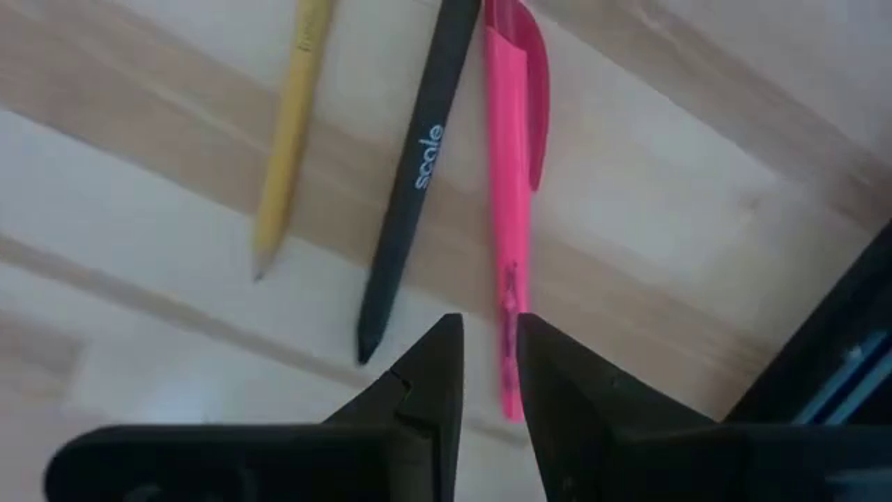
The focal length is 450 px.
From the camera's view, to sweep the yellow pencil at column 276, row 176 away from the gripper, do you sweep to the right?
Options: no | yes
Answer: no
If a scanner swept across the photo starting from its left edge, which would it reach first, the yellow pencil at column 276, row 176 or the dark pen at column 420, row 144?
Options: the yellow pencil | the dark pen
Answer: the yellow pencil
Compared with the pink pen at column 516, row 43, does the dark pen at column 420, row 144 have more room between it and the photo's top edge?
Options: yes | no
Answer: yes
